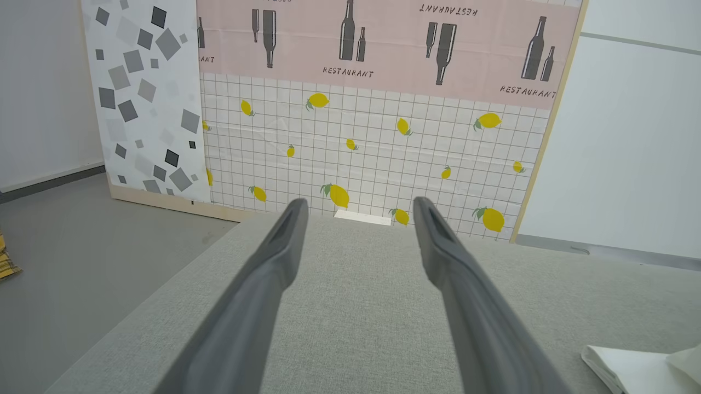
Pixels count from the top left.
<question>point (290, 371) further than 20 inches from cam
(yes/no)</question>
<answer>no</answer>
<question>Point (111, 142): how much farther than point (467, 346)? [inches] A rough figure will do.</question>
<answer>44</answer>
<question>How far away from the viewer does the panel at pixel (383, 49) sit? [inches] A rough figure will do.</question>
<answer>34</answer>
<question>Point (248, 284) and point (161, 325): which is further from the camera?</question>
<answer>point (161, 325)</answer>
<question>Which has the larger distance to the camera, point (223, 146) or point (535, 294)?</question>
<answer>point (223, 146)</answer>
